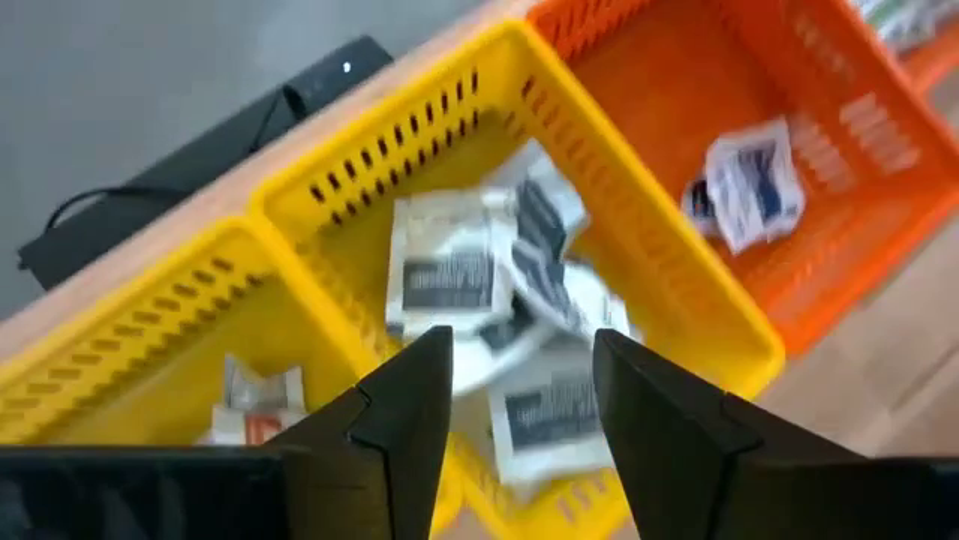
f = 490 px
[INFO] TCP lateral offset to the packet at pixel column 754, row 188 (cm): right: 11.1
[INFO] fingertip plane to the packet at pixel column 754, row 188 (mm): 119
